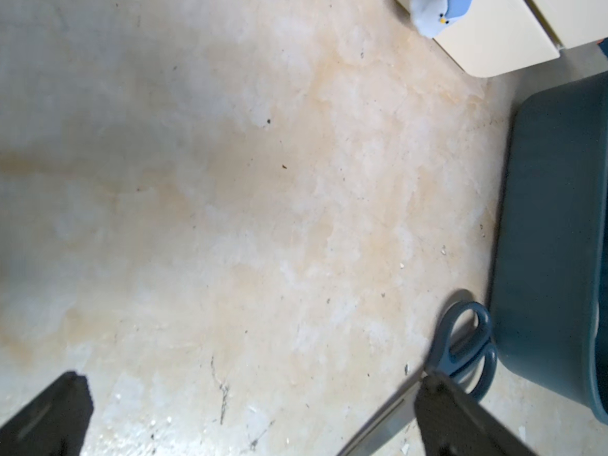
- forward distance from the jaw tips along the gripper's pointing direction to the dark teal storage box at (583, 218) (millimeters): 130
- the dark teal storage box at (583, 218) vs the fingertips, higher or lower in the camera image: higher
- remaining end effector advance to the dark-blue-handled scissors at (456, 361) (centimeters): 9.6
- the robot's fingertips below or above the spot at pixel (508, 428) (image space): above
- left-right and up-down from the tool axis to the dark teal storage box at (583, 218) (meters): right 0.210; down 0.028
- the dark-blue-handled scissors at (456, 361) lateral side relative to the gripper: right
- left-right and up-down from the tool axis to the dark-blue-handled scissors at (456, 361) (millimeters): right 131; down 110
